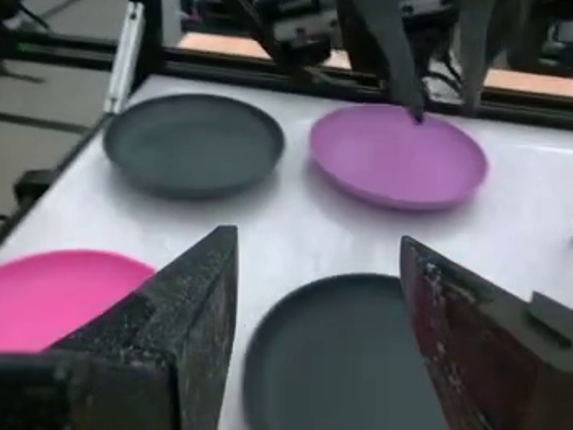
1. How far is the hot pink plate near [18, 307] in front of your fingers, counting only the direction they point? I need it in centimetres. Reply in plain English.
For the fingertips to be even with the hot pink plate near [18, 307], the arm must advance 22.4 cm.
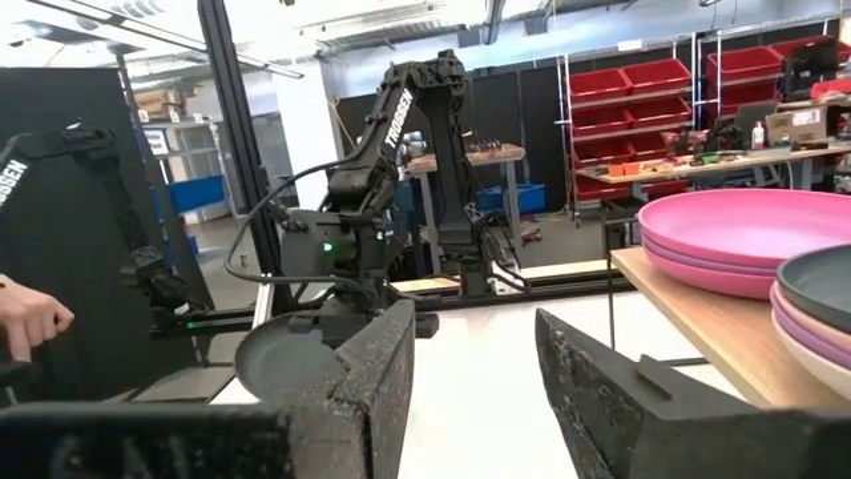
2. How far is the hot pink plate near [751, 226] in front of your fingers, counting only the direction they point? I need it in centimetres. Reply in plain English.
For the fingertips to be even with the hot pink plate near [751, 226], the arm must advance 29.6 cm.
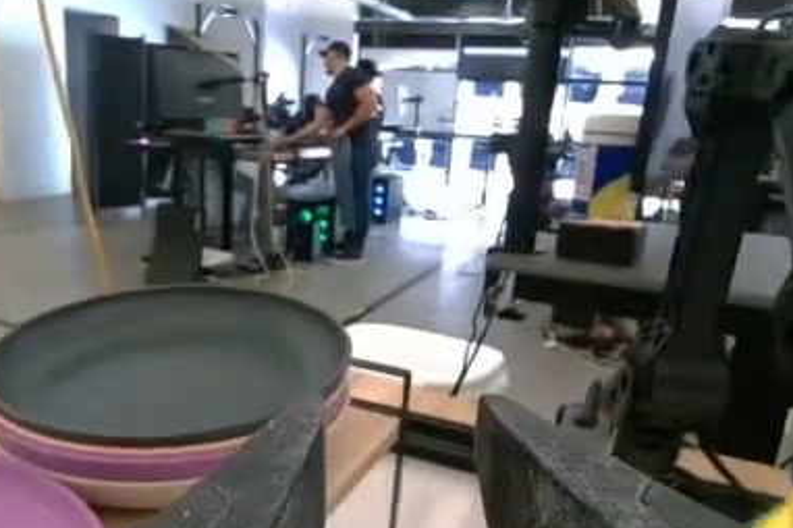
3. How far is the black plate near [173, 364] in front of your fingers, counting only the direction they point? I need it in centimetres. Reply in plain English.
For the fingertips to be even with the black plate near [173, 364], the arm must advance 26.8 cm.
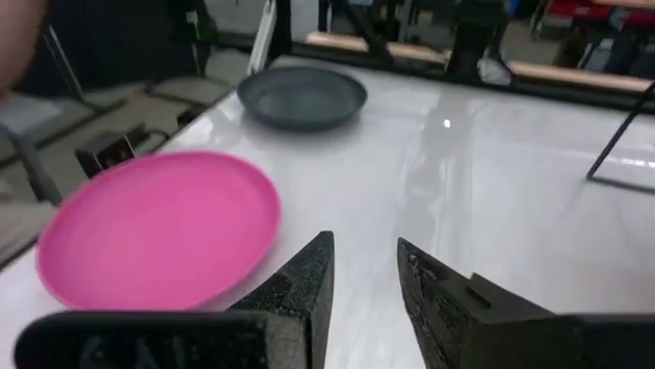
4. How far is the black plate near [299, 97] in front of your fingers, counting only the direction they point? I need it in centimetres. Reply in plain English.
For the fingertips to be even with the black plate near [299, 97], the arm must advance 44.3 cm.
